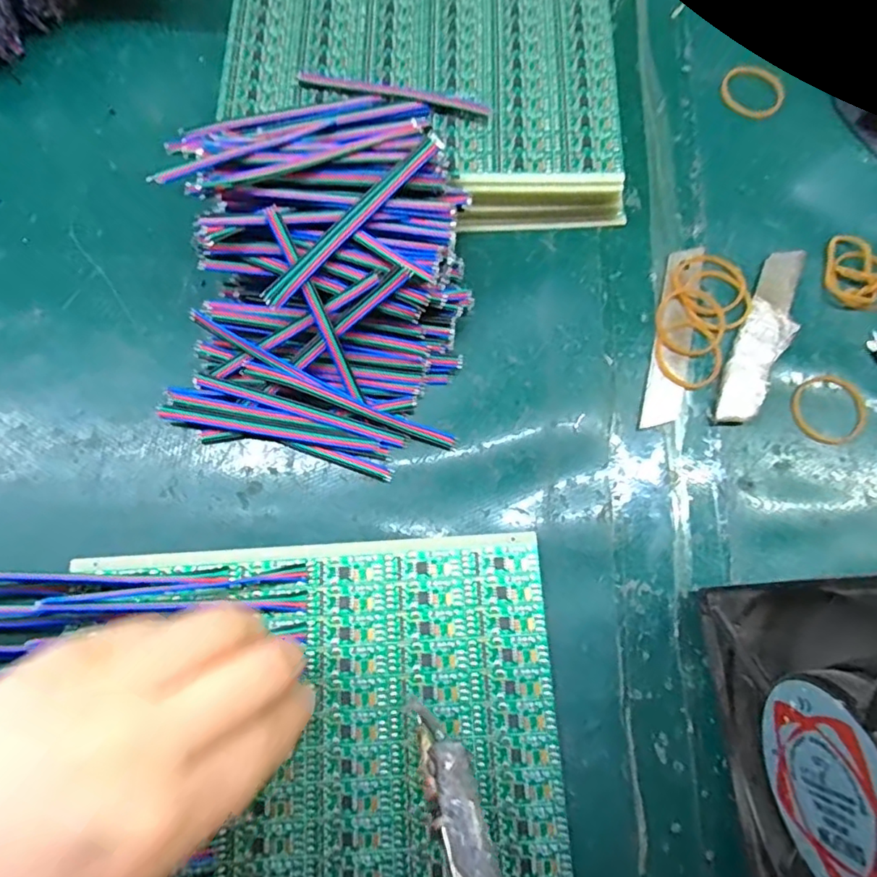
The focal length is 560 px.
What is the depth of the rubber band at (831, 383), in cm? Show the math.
Edge pixels: (790, 410), (867, 410)
Real span ≈ 3.6 cm
Span in pixels = 867 - 790 = 77 px
Distance = focal length * real span / span in pixels = 560 * 3.6 / 77 = 26.2 cm
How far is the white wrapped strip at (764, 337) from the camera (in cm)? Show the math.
Edge pixels: (797, 250), (731, 424)
Real span ≈ 8.7 cm
Span in pixels = sqrt((797 - 731)^2 + (424 - 250)^2) = 186 px
Distance = focal length * real span / span in pixels = 560 * 8.7 / 186 = 26.2 cm
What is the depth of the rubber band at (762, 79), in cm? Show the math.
Edge pixels: (719, 92), (785, 92)
Real span ≈ 3.6 cm
Span in pixels = 785 - 719 = 66 px
Distance = focal length * real span / span in pixels = 560 * 3.6 / 66 = 30.5 cm
